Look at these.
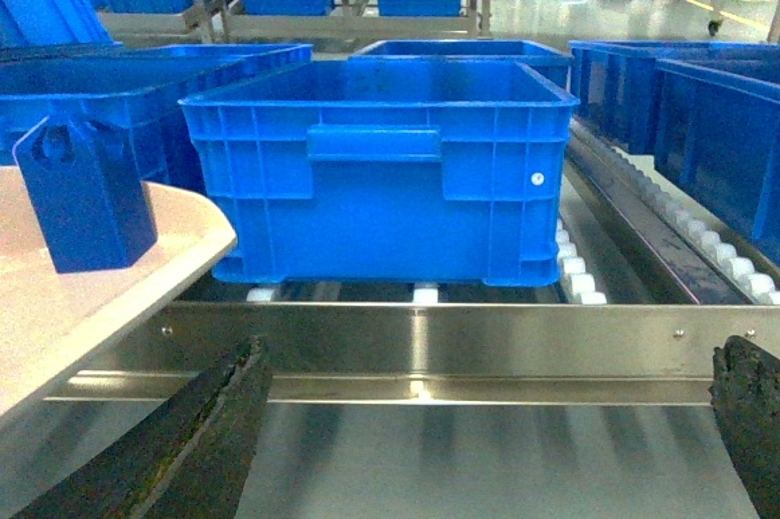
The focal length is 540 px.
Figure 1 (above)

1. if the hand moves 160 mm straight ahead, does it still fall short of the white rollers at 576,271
yes
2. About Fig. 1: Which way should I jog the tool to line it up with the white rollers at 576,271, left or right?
right
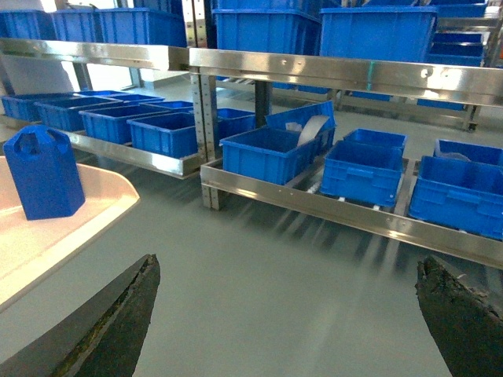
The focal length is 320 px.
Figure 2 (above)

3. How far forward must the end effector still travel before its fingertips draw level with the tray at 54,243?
around 133 mm
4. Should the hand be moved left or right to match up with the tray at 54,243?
left
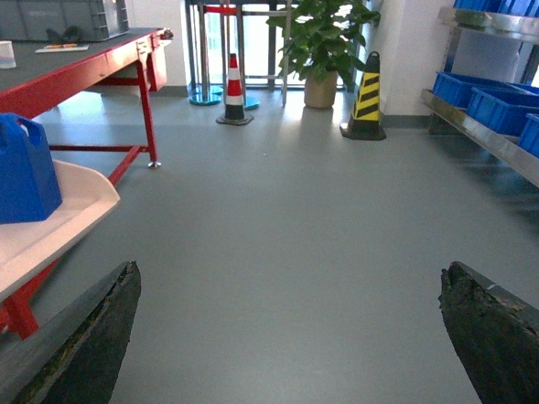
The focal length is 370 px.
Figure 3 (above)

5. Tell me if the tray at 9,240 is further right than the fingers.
no
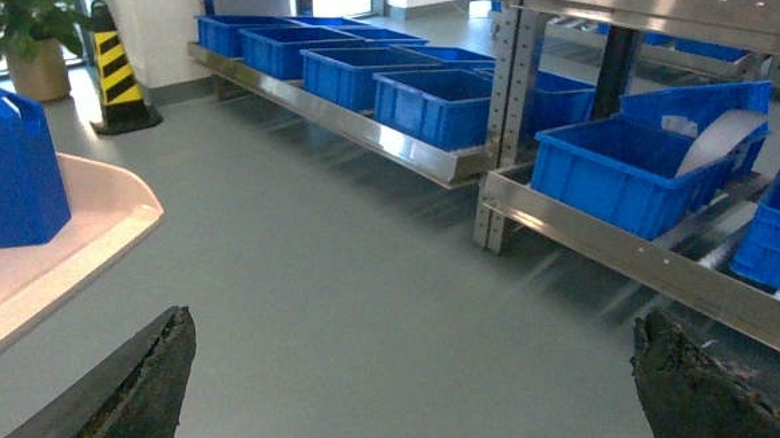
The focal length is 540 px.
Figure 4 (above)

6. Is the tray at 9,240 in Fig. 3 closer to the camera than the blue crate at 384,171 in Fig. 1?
yes
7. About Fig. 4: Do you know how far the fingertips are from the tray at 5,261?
around 277 mm
